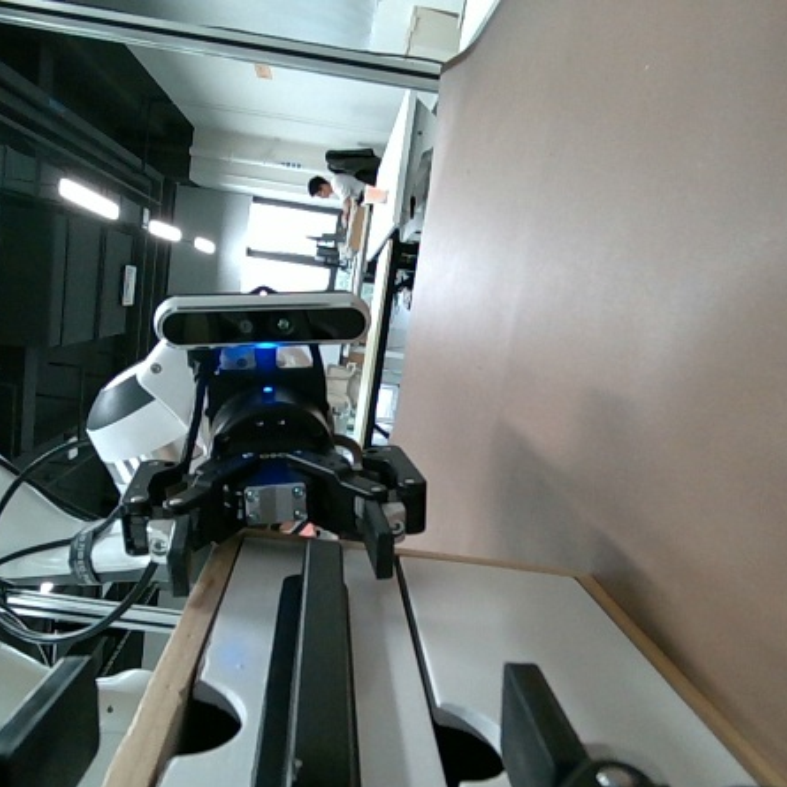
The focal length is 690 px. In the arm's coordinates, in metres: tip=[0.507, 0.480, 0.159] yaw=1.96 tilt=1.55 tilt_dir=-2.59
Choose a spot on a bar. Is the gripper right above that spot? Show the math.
Bar: at (315, 692)
Spot straight below the gripper: right of the image
Error right in the image ≈ -0.009 m
Error up in the image ≈ 0.006 m
Image right, in the arm's axes = (cos(yaw), sin(yaw)) = (cos(1.96), sin(1.96)) = (-0.379, 0.925)
Image up, in the arm's axes = (-sin(yaw), cos(yaw)) = (-0.925, -0.379)
Move = error right × image right + error up × image up = -0.009 × (-0.379, 0.925) + 0.006 × (-0.925, -0.379) = (-0.002, -0.011) m
Target = tip + move = (0.507, 0.480) + (-0.002, -0.011) = (0.505, 0.469) m
Distance to move = √((-0.002)² + (-0.011)²) = 0.011 m
Lined up (within 0.02 m)? 0.011 < 0.02, so yes
